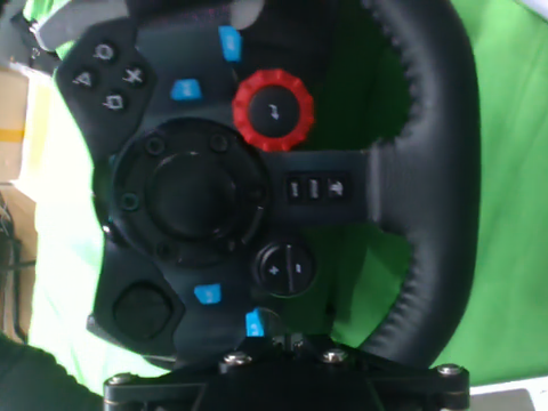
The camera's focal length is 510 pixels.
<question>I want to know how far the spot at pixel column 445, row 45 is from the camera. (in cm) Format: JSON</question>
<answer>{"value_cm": 20.9}</answer>
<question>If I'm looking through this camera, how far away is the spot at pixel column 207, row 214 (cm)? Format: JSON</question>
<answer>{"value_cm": 22.9}</answer>
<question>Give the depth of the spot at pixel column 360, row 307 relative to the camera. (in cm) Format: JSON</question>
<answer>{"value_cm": 36.7}</answer>
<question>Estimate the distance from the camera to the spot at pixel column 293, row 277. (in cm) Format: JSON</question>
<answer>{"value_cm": 23.9}</answer>
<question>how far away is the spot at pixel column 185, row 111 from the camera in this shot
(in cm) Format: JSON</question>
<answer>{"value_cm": 22.5}</answer>
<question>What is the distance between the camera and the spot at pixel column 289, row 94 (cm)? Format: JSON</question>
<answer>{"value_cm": 22.0}</answer>
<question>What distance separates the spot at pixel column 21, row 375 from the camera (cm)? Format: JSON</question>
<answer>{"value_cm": 23.7}</answer>
